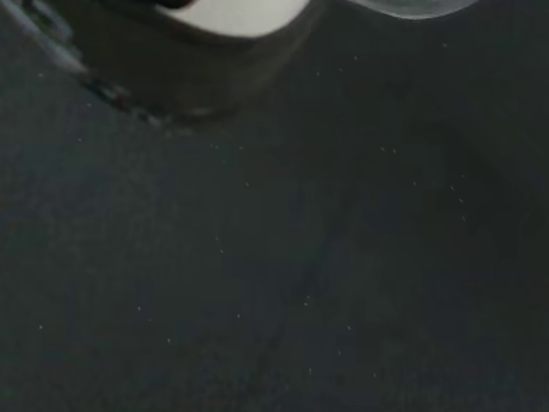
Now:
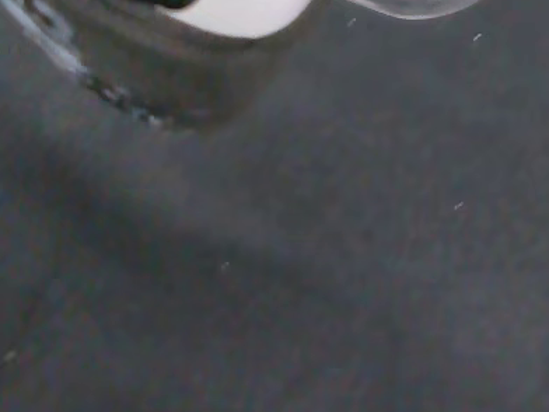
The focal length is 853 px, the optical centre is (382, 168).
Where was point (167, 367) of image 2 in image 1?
out of view
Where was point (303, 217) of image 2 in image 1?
out of view
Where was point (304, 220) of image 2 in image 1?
out of view
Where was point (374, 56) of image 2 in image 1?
out of view
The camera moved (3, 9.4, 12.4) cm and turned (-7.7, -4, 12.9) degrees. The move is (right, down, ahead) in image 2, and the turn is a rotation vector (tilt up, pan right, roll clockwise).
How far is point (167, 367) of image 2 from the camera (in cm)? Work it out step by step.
Same point in image 1: out of view, so can't triangulate
Depth by eye ≈ 13.9 cm
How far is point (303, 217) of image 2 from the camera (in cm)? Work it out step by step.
Same point in image 1: out of view, so can't triangulate
Depth by eye ≈ 16.8 cm
